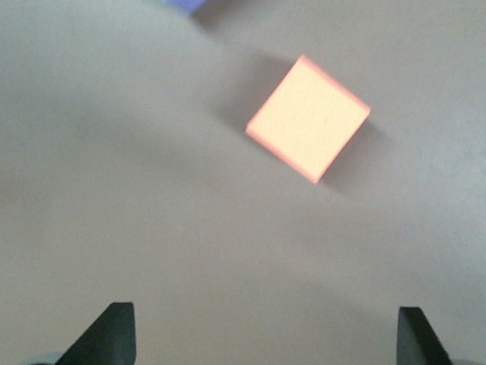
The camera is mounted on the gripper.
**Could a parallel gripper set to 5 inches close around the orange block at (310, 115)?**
yes

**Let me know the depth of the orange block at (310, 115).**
11.6 inches

